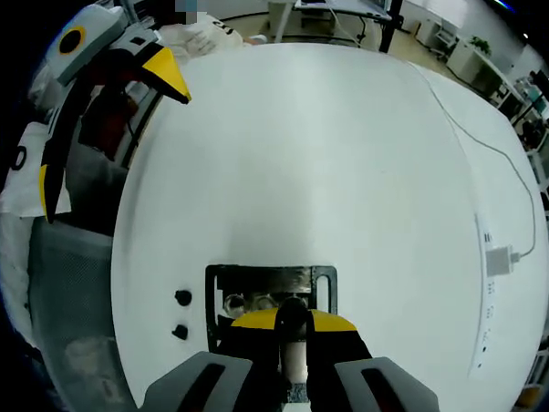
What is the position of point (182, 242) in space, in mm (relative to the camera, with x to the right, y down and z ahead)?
(-108, 42, 207)

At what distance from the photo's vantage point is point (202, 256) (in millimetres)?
200

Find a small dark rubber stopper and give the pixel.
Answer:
(293,314)

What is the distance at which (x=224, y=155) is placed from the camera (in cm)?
24.2

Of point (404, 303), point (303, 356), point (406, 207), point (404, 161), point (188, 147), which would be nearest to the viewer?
point (303, 356)

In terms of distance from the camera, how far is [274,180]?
222 millimetres

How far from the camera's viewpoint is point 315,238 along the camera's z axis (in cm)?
19.6

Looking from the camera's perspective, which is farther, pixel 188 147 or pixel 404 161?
pixel 188 147

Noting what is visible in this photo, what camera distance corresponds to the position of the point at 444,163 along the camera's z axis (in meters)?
0.213

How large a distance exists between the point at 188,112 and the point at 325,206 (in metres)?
0.273

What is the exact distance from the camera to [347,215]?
0.201m

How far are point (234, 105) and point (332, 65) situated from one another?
21.7 cm

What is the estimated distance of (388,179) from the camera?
0.211 metres

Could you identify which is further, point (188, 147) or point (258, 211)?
point (188, 147)

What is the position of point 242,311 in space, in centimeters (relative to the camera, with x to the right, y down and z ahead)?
(-2.6, 8.1, 13.3)

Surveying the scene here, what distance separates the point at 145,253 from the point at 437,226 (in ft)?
1.249

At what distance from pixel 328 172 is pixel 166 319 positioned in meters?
0.265

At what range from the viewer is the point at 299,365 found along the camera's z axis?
0.131m
